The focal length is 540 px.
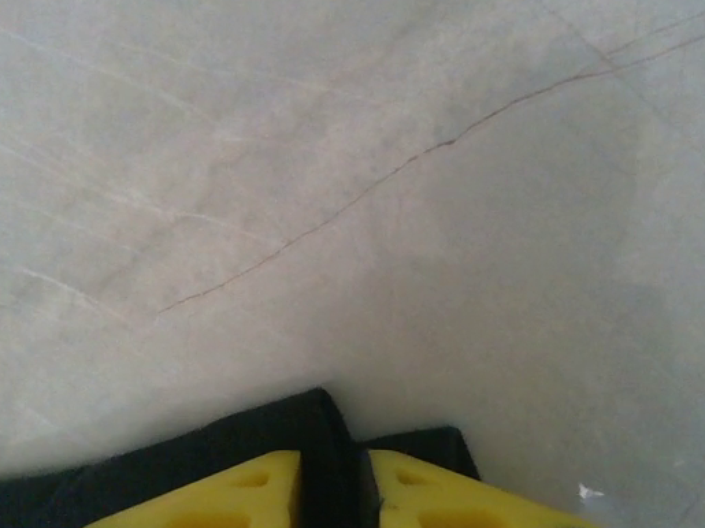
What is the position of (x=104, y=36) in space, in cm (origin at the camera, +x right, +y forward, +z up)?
(-4.3, 9.2, 4.0)

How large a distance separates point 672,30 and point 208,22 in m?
0.066

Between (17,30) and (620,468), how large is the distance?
128 mm

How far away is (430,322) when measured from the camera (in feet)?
0.286

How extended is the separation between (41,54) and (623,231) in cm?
10.3

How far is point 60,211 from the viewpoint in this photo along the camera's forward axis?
103mm

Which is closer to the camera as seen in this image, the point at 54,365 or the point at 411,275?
the point at 411,275

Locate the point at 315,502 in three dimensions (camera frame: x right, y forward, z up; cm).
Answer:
(-0.7, 9.6, -4.3)

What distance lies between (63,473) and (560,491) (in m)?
0.105

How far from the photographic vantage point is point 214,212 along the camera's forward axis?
3.68 inches

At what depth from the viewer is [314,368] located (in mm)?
95

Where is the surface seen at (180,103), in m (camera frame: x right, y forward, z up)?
(-0.029, 0.091, 0.027)

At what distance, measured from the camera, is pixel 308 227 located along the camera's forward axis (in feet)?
0.293

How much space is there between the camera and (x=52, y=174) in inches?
3.99

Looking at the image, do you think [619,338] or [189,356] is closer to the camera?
[619,338]

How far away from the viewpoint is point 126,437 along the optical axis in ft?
0.364

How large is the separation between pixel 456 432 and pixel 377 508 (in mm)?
25

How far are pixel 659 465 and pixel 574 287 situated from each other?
0.100 feet

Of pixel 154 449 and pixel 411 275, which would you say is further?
pixel 154 449

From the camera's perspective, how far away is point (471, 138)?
0.080 meters

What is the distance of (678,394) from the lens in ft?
0.261
